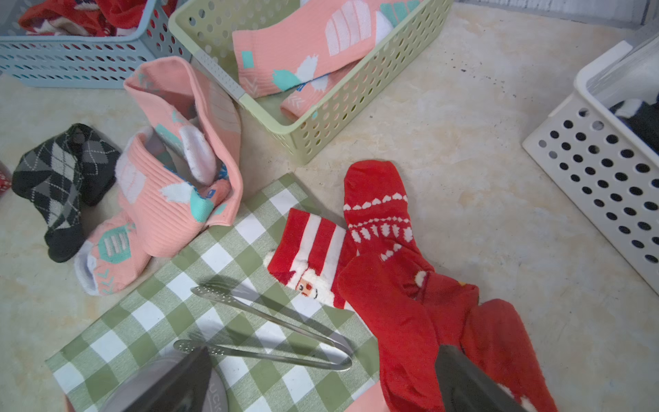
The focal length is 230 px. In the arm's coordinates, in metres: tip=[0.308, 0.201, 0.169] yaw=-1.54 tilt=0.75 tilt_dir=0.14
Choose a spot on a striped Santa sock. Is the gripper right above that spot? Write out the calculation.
Striped Santa sock: pixel (314, 252)
Going straight down, the gripper lands at: (340, 316)
Error right in the picture ≈ -0.026 m
Error up in the picture ≈ 0.058 m
Picture right, in the arm's axes = (cos(yaw), sin(yaw)) = (cos(-1.54), sin(-1.54)) = (0.031, -1.000)
Picture up, in the arm's axes = (-sin(yaw), cos(yaw)) = (1.000, 0.031)
Move = error right · picture right + error up · picture up = -0.026 · (0.031, -1.000) + 0.058 · (1.000, 0.031) = (0.057, 0.028) m
Goal = tip + move = (0.308, 0.201) + (0.057, 0.028) = (0.365, 0.229) m
Length of the move = √(0.057² + 0.028²) = 0.064 m
Lined up (within 0.02 m)? 0.064 ≥ 0.02, so no
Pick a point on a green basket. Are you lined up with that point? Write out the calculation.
Green basket: pixel (204, 22)
Going straight down, the gripper lands at: (340, 316)
Error right in the picture ≈ -0.158 m
Error up in the picture ≈ 0.312 m
Picture right, in the arm's axes = (cos(yaw), sin(yaw)) = (cos(-1.54), sin(-1.54)) = (0.031, -1.000)
Picture up, in the arm's axes = (-sin(yaw), cos(yaw)) = (1.000, 0.031)
Move = error right · picture right + error up · picture up = -0.158 · (0.031, -1.000) + 0.312 · (1.000, 0.031) = (0.307, 0.168) m
Goal = tip + move = (0.308, 0.201) + (0.307, 0.168) = (0.615, 0.369) m
Length of the move = √(0.307² + 0.168²) = 0.350 m
Lined up (within 0.02 m)? 0.350 ≥ 0.02, so no
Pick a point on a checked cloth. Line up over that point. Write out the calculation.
Checked cloth: pixel (161, 313)
Going straight down, the gripper lands at: (340, 316)
Error right in the picture ≈ -0.197 m
Error up in the picture ≈ -0.001 m
Picture right, in the arm's axes = (cos(yaw), sin(yaw)) = (cos(-1.54), sin(-1.54)) = (0.031, -1.000)
Picture up, in the arm's axes = (-sin(yaw), cos(yaw)) = (1.000, 0.031)
Move = error right · picture right + error up · picture up = -0.197 · (0.031, -1.000) + (-0.001) · (1.000, 0.031) = (-0.007, 0.197) m
Goal = tip + move = (0.308, 0.201) + (-0.007, 0.197) = (0.301, 0.398) m
Length of the move = √((-0.007)² + 0.197²) = 0.197 m
Lined up already (within 0.02 m)? 0.197 ≥ 0.02, so no
